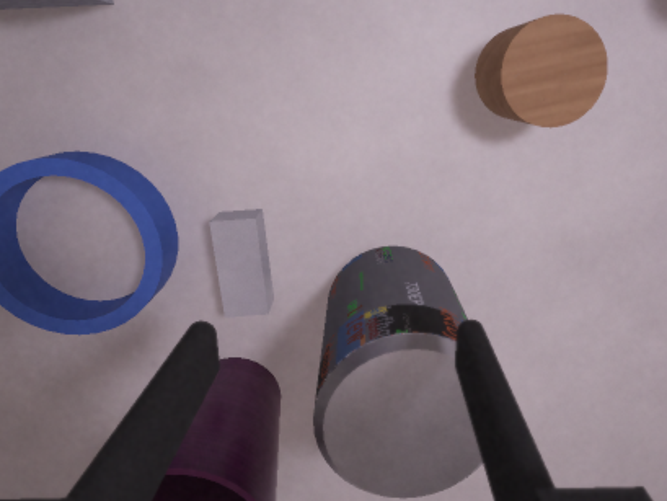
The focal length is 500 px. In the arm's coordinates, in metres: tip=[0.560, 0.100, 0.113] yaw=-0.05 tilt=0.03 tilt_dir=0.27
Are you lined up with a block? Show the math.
Block: at (242, 263)
Going straight down, the gripper lands at: (345, 230)
Gap right in the picture: about -0.053 m
Gap up in the picture: about -0.012 m
Picture right, in the arm's axes = (cos(yaw), sin(yaw)) = (cos(-0.05), sin(-0.05)) = (0.999, -0.050)
Picture up, in the arm's axes = (-sin(yaw), cos(yaw)) = (0.050, 0.999)
Move = gap right * picture right + gap up * picture up = -0.053 * (0.999, -0.050) + (-0.012) * (0.050, 0.999) = (-0.054, -0.009) m
Goal = tip + move = (0.560, 0.100) + (-0.054, -0.009) = (0.506, 0.091) m
Distance to move = sqrt((-0.054)^2 + (-0.009)^2) = 0.055 m
Lined up (within 0.02 m)? 0.055 >= 0.02, so no
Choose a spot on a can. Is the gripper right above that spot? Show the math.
Can: at (393, 377)
Going straight down, the gripper lands at: (345, 230)
Gap right in the picture: about 0.019 m
Gap up in the picture: about -0.024 m
Picture right, in the arm's axes = (cos(yaw), sin(yaw)) = (cos(-0.05), sin(-0.05)) = (0.999, -0.050)
Picture up, in the arm's axes = (-sin(yaw), cos(yaw)) = (0.050, 0.999)
Move = gap right * picture right + gap up * picture up = 0.019 * (0.999, -0.050) + (-0.024) * (0.050, 0.999) = (0.018, -0.025) m
Goal = tip + move = (0.560, 0.100) + (0.018, -0.025) = (0.578, 0.075) m
Distance to move = sqrt(0.018^2 + (-0.025)^2) = 0.031 m
Lined up (within 0.02 m)? 0.031 >= 0.02, so no
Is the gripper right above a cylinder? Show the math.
Cylinder: at (543, 70)
Going straight down, the gripper lands at: (345, 230)
Gap right in the picture: about 0.088 m
Gap up in the picture: about 0.085 m
Picture right, in the arm's axes = (cos(yaw), sin(yaw)) = (cos(-0.05), sin(-0.05)) = (0.999, -0.050)
Picture up, in the arm's axes = (-sin(yaw), cos(yaw)) = (0.050, 0.999)
Move = gap right * picture right + gap up * picture up = 0.088 * (0.999, -0.050) + 0.085 * (0.050, 0.999) = (0.092, 0.081) m
Goal = tip + move = (0.560, 0.100) + (0.092, 0.081) = (0.652, 0.181) m
Distance to move = sqrt(0.092^2 + 0.081^2) = 0.123 m
Lined up (within 0.02 m)? 0.123 >= 0.02, so no
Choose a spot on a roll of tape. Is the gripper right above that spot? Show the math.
Roll of tape: at (25, 283)
Going straight down, the gripper lands at: (345, 230)
Gap right in the picture: about -0.169 m
Gap up in the picture: about -0.024 m
Picture right, in the arm's axes = (cos(yaw), sin(yaw)) = (cos(-0.05), sin(-0.05)) = (0.999, -0.050)
Picture up, in the arm's axes = (-sin(yaw), cos(yaw)) = (0.050, 0.999)
Move = gap right * picture right + gap up * picture up = -0.169 * (0.999, -0.050) + (-0.024) * (0.050, 0.999) = (-0.170, -0.016) m
Goal = tip + move = (0.560, 0.100) + (-0.170, -0.016) = (0.390, 0.084) m
Distance to move = sqrt((-0.170)^2 + (-0.016)^2) = 0.171 m
Lined up (within 0.02 m)? 0.171 >= 0.02, so no
